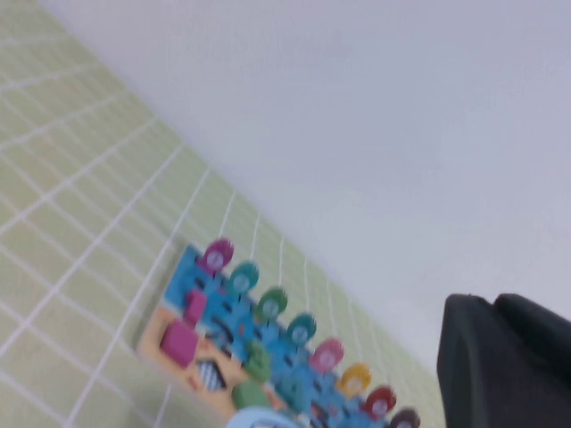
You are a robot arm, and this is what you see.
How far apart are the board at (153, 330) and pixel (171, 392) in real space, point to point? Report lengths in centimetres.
4.8 cm
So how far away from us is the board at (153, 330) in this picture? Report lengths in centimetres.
38.6 cm
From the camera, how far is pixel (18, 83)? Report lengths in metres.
0.522 m
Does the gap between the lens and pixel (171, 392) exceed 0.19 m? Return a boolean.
True
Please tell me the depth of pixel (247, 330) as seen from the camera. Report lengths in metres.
0.497 m
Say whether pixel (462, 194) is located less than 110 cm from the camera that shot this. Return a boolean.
True
